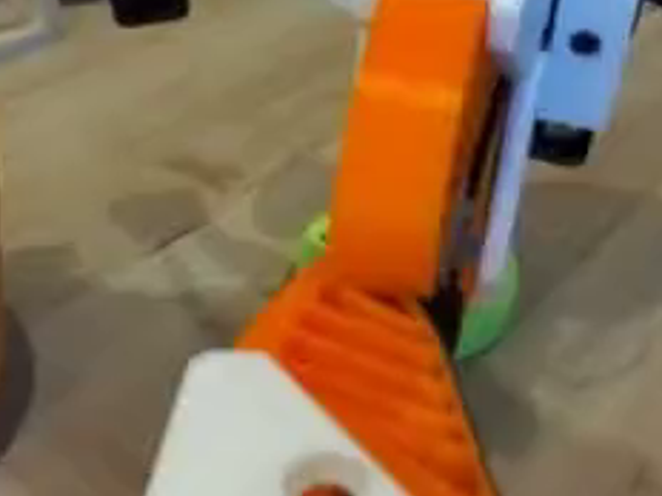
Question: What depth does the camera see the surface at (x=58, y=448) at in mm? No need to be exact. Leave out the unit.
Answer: 357

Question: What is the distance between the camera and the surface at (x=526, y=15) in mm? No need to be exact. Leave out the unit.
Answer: 192

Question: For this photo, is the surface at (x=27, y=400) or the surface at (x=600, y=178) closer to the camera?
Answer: surface at (x=27, y=400)

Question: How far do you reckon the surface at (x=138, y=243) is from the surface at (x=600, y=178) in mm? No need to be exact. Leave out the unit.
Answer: 221

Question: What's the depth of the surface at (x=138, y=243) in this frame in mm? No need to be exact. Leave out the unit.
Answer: 441

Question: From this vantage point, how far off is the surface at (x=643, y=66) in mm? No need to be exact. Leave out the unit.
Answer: 590

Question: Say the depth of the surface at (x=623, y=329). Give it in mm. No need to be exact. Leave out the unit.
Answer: 415

